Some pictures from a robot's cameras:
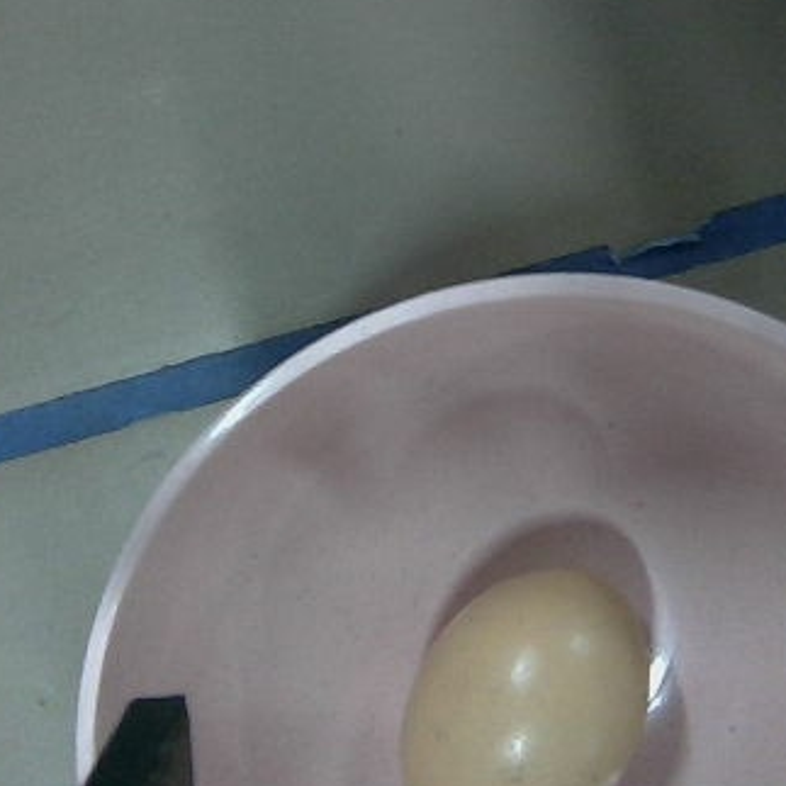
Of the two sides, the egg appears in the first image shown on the right.
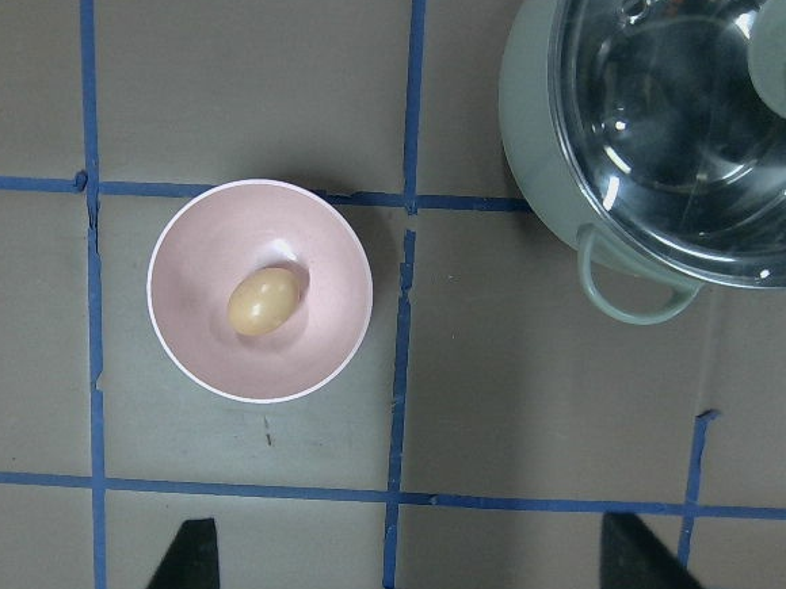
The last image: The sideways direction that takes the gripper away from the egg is right.
